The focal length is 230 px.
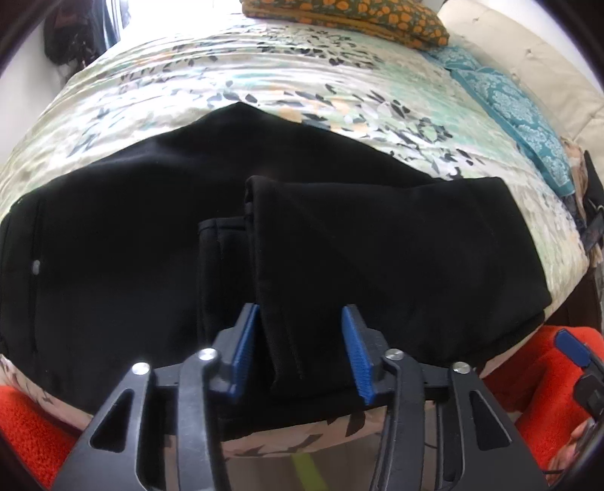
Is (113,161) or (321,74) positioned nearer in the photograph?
(113,161)

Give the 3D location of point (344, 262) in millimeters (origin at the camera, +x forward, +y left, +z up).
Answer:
(128, -25, -7)

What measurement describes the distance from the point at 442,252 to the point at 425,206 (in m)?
0.041

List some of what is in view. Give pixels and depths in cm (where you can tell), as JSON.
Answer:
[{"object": "floral cover", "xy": [264, 76], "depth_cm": 29.6}, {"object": "teal cushion", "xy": [510, 102]}]

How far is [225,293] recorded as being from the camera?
0.387 feet

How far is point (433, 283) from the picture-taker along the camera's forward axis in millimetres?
136

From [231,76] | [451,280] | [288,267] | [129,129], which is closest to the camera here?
[288,267]

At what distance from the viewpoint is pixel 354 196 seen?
0.147 m

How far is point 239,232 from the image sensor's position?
13.0cm

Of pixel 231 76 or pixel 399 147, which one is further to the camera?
pixel 231 76

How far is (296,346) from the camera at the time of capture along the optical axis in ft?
0.340

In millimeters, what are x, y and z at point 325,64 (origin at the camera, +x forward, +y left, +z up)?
(369, -54, 387)

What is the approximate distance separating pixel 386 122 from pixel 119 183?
0.329 m

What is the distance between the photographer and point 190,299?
12.0 cm

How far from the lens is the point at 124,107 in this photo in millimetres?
233

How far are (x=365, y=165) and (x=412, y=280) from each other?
4.28 inches

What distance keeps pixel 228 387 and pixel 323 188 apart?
0.401 feet

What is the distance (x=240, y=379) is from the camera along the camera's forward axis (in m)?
0.069
